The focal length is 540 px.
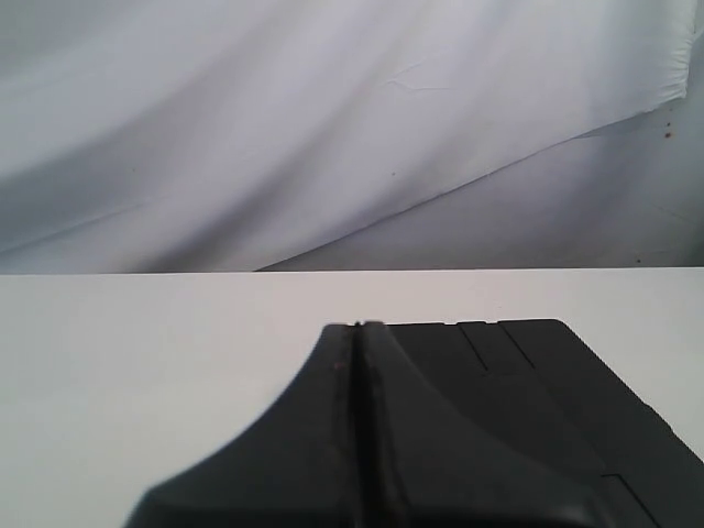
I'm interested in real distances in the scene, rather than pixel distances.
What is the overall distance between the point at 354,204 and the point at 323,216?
55mm

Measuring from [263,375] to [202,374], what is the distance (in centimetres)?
5.5

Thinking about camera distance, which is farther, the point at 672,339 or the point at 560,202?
the point at 560,202

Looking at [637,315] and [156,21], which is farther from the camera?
[156,21]

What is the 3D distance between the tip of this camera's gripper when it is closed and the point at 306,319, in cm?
47.7

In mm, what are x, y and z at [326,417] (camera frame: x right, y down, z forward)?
(-3, 25, 78)

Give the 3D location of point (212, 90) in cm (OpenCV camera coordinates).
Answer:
(-19.6, -21.3, 77.9)

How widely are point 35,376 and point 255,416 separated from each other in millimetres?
208

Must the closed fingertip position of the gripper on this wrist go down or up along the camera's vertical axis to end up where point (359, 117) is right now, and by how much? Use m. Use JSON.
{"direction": "up", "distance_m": 0.215}

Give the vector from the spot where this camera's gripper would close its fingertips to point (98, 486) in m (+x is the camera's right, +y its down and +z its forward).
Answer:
(-0.175, 0.138, 0.256)

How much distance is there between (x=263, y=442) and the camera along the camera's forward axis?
0.229 feet

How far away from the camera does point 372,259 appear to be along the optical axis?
37.84 inches

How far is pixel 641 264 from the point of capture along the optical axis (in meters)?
1.003

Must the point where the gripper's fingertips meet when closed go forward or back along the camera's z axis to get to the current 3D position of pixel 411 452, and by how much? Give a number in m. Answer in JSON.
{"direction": "back", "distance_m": 0.052}

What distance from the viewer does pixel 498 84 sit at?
788mm

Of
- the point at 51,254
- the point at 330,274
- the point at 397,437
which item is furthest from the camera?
the point at 51,254

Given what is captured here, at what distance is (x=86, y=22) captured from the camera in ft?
2.424

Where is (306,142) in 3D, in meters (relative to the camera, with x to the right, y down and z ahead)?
(-0.066, -0.148, 0.823)

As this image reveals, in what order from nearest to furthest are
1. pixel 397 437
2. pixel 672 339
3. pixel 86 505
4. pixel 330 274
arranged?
1. pixel 397 437
2. pixel 86 505
3. pixel 672 339
4. pixel 330 274

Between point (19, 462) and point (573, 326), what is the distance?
527 mm

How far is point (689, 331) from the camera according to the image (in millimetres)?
592

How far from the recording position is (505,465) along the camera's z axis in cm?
6.4

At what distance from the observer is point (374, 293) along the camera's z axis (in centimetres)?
65.5

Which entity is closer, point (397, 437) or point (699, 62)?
point (397, 437)

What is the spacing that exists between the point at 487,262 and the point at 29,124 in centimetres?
76.3

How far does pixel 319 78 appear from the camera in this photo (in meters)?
0.782

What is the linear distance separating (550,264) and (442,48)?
1.479 feet
